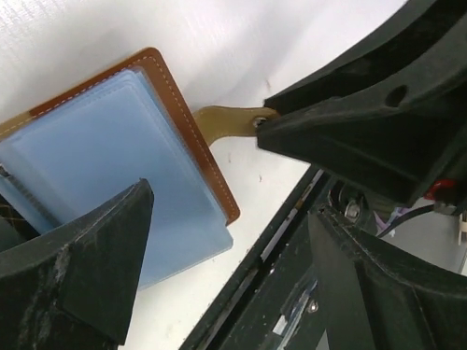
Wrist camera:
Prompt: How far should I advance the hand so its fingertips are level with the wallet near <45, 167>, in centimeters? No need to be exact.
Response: 1 cm

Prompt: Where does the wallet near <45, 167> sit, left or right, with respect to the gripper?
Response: left

